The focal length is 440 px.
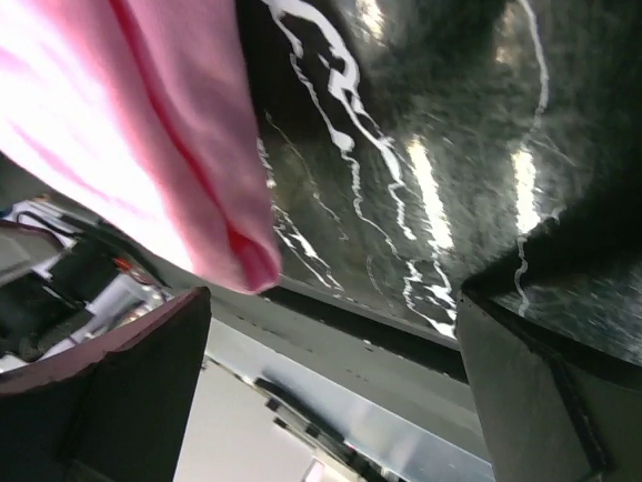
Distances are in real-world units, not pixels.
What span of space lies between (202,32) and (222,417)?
2576 mm

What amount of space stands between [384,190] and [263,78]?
4.7cm

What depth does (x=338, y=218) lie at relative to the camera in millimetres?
158

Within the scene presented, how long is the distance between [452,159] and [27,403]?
9.4cm

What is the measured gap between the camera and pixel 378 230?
149mm

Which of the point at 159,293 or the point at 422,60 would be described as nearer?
the point at 422,60

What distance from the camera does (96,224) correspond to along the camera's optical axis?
493mm

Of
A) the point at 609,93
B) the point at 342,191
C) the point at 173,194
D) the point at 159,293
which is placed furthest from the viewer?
the point at 159,293

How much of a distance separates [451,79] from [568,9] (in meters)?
0.025

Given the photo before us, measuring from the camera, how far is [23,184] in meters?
0.287

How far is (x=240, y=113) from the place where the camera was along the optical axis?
11.2cm

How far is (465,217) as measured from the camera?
0.117m

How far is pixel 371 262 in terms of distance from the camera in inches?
6.72

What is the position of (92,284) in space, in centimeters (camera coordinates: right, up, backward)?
(-26.1, -5.0, -50.5)

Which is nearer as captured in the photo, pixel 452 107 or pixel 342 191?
pixel 452 107

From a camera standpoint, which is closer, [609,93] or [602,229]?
[609,93]

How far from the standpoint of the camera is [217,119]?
0.355 ft

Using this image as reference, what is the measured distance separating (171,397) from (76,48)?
0.280 feet

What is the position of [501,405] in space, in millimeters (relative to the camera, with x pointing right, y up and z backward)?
(46, -42, -108)

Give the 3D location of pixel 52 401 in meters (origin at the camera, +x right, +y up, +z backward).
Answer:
(-0.042, -0.025, -0.068)

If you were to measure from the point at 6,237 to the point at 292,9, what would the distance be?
0.570 ft

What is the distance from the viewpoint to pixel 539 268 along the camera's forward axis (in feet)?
0.376

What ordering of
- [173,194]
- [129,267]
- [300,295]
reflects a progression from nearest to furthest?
[173,194], [300,295], [129,267]
